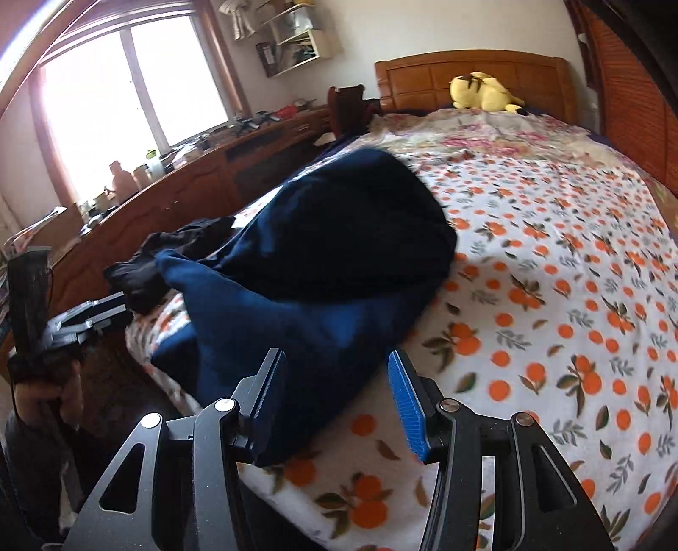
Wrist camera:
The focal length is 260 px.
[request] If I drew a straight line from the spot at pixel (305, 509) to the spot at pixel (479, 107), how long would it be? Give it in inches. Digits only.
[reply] 68
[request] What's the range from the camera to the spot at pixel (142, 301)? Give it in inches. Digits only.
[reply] 17
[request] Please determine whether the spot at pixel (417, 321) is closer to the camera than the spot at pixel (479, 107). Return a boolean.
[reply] True
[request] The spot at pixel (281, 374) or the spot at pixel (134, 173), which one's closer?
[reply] spot at pixel (281, 374)
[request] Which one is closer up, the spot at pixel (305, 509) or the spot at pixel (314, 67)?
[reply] spot at pixel (305, 509)
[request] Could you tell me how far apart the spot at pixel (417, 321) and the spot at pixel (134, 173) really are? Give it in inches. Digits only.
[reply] 59
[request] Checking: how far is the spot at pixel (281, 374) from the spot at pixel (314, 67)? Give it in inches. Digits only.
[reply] 93
